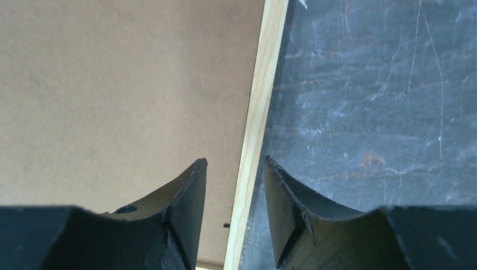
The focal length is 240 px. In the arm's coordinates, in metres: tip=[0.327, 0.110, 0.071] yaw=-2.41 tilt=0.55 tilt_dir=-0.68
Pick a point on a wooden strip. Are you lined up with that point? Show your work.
Wooden strip: pixel (260, 106)
Going straight down, the gripper lands at: (242, 133)
Gap right in the image ~ 0.014 m
Gap up in the image ~ 0.023 m
Image right, in the arm's axes = (cos(yaw), sin(yaw)) = (cos(-2.41), sin(-2.41)) = (-0.744, -0.668)
Image up, in the arm's axes = (-sin(yaw), cos(yaw)) = (0.668, -0.744)
Move = gap right * image right + gap up * image up = 0.014 * (-0.744, -0.668) + 0.023 * (0.668, -0.744) = (0.005, -0.026) m
Target = tip + move = (0.327, 0.110) + (0.005, -0.026) = (0.332, 0.084) m
Length of the move = sqrt(0.005**2 + (-0.026)**2) = 0.026 m
Lined up (within 0.02 m)? 0.026 >= 0.02, so no
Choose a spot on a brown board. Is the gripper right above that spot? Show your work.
Brown board: pixel (126, 72)
Going straight down, the gripper lands at: (242, 133)
Gap right in the image ~ -0.093 m
Gap up in the image ~ 0.049 m
Image right, in the arm's axes = (cos(yaw), sin(yaw)) = (cos(-2.41), sin(-2.41)) = (-0.744, -0.668)
Image up, in the arm's axes = (-sin(yaw), cos(yaw)) = (0.668, -0.744)
Move = gap right * image right + gap up * image up = -0.093 * (-0.744, -0.668) + 0.049 * (0.668, -0.744) = (0.102, 0.026) m
Target = tip + move = (0.327, 0.110) + (0.102, 0.026) = (0.429, 0.136) m
Length of the move = sqrt(0.102**2 + 0.026**2) = 0.105 m
Lined up (within 0.02 m)? 0.105 >= 0.02, so no
